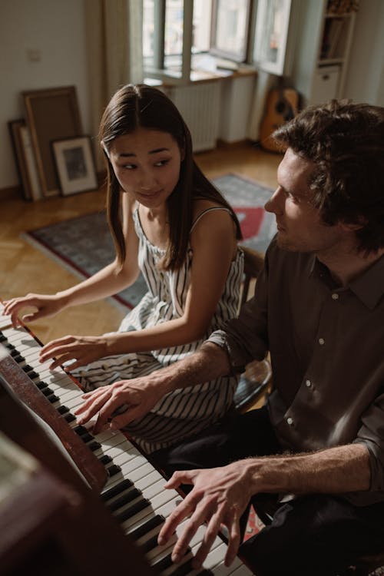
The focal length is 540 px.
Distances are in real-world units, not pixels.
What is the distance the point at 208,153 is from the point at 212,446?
4.73 m

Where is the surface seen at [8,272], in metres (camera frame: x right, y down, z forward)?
(-1.19, -0.10, 3.46)

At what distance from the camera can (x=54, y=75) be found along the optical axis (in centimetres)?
440

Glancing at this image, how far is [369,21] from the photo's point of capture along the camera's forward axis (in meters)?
5.35

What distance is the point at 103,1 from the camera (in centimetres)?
426

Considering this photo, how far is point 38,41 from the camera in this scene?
4.20 m

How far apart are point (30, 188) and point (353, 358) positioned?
152 inches

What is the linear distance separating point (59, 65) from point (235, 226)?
11.4 feet

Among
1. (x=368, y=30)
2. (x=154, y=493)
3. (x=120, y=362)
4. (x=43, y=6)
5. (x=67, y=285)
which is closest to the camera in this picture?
(x=154, y=493)

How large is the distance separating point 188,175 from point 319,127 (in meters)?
0.51

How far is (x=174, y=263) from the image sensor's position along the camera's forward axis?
5.16ft

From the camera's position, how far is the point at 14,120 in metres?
4.35

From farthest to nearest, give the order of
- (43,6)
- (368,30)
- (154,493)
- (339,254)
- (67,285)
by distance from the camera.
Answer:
(368,30)
(43,6)
(67,285)
(339,254)
(154,493)

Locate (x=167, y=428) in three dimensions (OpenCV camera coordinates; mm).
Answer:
(-71, 401, 1532)

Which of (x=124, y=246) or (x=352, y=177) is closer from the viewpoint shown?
(x=352, y=177)

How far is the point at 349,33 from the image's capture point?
17.8 ft

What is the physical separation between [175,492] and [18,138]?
3.92 meters

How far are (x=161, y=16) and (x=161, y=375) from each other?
4363 millimetres

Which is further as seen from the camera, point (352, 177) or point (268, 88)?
point (268, 88)

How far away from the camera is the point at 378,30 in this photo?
5297 millimetres

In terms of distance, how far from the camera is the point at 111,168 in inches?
64.9

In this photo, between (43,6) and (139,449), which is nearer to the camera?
(139,449)

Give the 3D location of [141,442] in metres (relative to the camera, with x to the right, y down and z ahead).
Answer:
(-0.15, 0.45, 1.56)
